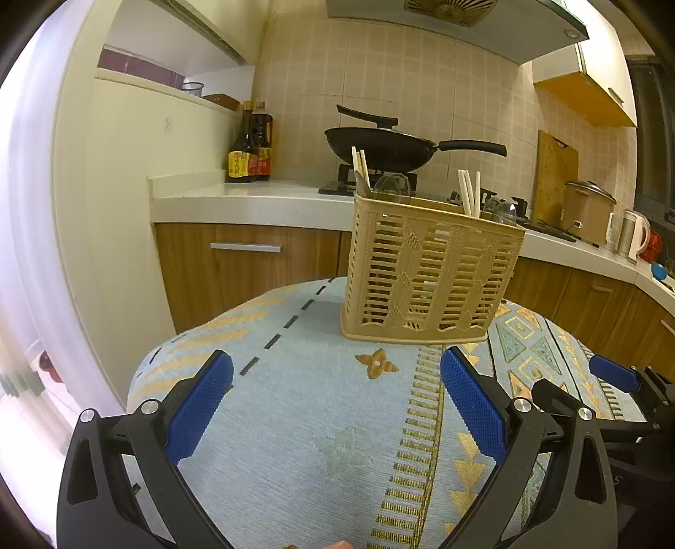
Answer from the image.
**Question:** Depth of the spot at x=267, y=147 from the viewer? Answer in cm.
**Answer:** Depth: 79 centimetres.

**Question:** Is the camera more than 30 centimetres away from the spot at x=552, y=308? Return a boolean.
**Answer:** True

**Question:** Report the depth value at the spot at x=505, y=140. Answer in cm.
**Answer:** About 84 centimetres.

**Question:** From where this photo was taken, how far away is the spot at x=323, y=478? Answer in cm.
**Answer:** Its depth is about 13 centimetres.

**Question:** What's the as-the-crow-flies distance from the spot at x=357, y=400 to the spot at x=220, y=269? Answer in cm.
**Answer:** Straight line: 40 centimetres.

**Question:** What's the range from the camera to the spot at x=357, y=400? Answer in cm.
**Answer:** Roughly 20 centimetres.

